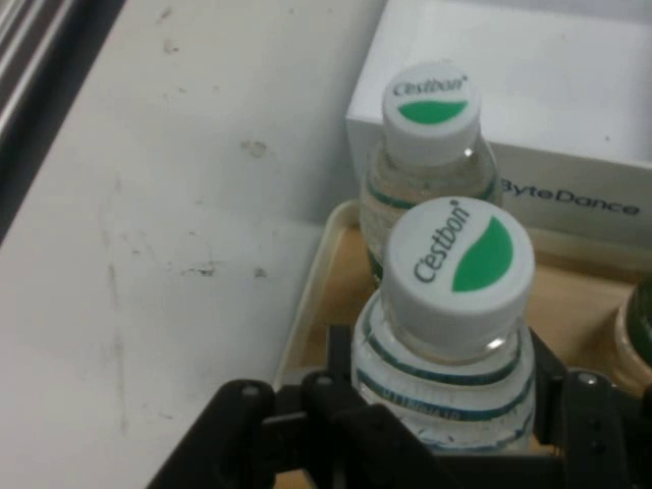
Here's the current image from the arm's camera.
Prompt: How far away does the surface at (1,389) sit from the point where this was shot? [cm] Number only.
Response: 38.1

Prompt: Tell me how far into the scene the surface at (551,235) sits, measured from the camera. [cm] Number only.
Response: 35.9

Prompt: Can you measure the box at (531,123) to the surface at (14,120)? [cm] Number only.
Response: 38.1

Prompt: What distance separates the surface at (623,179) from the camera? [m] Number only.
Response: 0.306

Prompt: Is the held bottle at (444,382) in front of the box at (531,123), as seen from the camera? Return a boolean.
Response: True

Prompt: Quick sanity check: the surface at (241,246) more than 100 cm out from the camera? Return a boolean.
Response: False

